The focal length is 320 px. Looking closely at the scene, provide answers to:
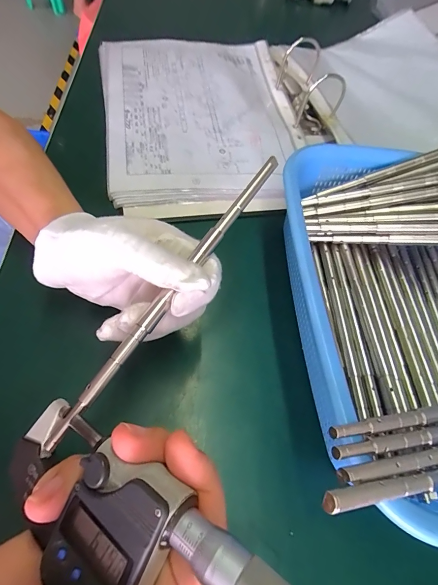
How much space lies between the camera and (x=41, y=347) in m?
0.262

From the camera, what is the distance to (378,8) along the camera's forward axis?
0.644 meters

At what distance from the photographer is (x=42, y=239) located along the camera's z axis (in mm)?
199

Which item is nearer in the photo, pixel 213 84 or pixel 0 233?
pixel 213 84

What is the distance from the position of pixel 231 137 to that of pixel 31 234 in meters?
0.245

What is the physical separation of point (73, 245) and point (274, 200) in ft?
0.733

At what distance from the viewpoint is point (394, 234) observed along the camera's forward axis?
0.275m

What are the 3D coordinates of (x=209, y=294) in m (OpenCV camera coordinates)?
(-0.006, 0.001, 0.188)

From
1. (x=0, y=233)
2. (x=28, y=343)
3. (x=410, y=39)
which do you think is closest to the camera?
(x=28, y=343)

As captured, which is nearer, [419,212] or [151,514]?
[151,514]

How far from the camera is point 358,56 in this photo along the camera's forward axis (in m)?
0.492

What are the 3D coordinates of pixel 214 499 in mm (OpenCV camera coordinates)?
(-2, 81, 126)

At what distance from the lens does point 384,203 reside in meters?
0.287

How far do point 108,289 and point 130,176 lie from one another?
0.535 ft

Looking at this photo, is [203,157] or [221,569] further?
[203,157]

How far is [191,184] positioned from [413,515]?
302 mm

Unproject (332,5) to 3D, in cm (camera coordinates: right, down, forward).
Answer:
(22.2, -56.0, 62.8)

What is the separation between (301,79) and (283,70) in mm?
32

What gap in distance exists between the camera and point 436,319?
0.289 meters

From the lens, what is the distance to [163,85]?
0.405 m

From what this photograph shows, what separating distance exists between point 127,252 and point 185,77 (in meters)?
0.358

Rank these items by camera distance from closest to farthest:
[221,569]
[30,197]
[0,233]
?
[221,569]
[30,197]
[0,233]

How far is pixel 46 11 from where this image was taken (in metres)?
1.709
